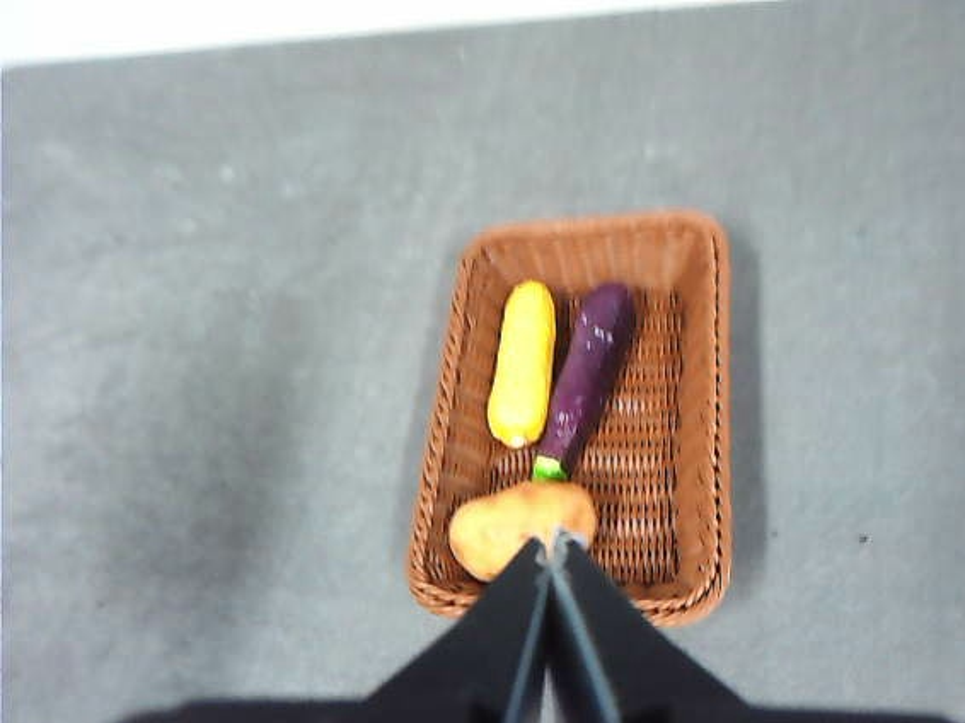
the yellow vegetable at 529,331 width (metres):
0.038
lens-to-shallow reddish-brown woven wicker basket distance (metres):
0.519
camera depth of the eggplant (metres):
0.528
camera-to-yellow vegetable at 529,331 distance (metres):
0.538
